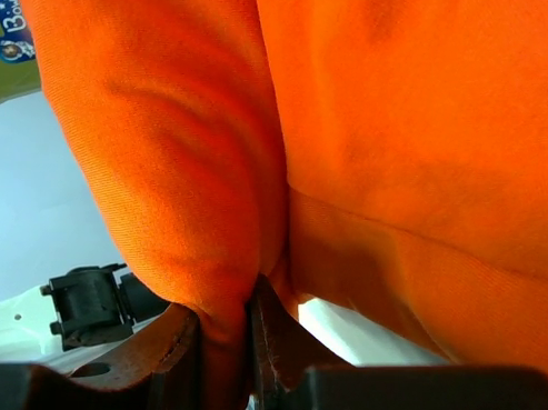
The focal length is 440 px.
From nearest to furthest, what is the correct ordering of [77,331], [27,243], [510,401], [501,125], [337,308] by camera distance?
[510,401] < [501,125] < [337,308] < [77,331] < [27,243]

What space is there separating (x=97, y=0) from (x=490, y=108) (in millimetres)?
104

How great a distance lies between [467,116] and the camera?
0.088m

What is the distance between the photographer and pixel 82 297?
471 millimetres

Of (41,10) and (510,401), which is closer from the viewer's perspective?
(510,401)

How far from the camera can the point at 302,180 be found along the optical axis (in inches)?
5.48

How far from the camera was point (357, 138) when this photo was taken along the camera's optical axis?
0.114 meters

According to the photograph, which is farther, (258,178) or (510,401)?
(258,178)

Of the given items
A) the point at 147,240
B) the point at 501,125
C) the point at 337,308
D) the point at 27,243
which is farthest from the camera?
the point at 27,243

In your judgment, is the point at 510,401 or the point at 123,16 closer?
the point at 510,401

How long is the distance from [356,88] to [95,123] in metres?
0.072

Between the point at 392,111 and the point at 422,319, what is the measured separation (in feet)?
0.167

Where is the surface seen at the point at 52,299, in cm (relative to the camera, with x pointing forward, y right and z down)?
(46.2, -24.3, 10.3)

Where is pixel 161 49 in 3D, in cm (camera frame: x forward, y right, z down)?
(12.5, -3.2, -4.4)

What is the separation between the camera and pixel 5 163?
0.659 metres

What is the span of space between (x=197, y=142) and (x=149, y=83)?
0.069ft

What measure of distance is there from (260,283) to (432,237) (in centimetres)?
5.1

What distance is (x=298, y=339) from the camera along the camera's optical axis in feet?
0.289

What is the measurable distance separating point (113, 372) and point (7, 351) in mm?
461

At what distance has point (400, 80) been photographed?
100 millimetres

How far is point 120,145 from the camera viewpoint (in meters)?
0.121

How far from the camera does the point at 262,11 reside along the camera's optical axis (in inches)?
5.04

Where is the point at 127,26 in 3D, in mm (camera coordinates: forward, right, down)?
(122, -41, -50)
